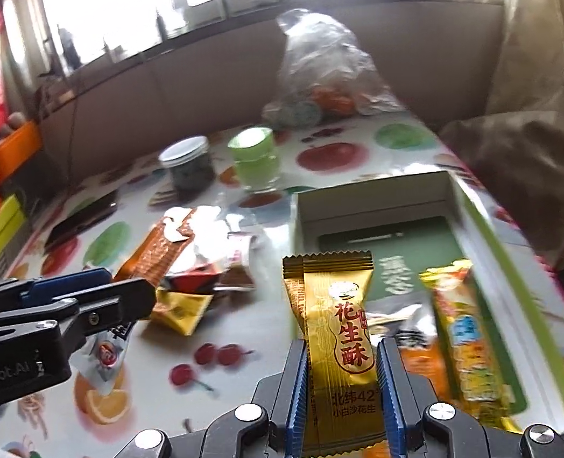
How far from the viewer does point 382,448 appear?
0.467 ft

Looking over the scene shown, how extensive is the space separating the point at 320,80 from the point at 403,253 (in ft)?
1.13

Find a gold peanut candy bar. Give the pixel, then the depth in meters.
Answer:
[338, 326], 0.111 meters

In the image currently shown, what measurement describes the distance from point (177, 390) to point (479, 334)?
0.681 feet

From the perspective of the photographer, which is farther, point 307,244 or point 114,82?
point 114,82

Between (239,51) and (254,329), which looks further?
(239,51)

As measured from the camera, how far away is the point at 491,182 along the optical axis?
0.52 metres

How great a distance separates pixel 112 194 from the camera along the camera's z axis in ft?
1.74

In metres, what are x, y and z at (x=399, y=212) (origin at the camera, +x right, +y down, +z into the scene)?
(0.109, -0.017, 0.296)

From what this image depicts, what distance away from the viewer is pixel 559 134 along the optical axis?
1.337 feet

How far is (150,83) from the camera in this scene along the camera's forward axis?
0.63 metres

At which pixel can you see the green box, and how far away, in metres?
(470, 218), 0.239 metres

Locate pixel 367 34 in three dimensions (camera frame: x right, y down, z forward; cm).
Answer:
(15.0, -39.1, 56.0)

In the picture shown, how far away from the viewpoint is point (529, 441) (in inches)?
1.89

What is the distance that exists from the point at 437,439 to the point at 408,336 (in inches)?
5.36

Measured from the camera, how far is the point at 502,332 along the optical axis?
0.567 feet

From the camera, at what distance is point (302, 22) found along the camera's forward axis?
1.471 ft

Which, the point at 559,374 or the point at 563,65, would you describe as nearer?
the point at 559,374

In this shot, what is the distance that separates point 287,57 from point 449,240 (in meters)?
0.39
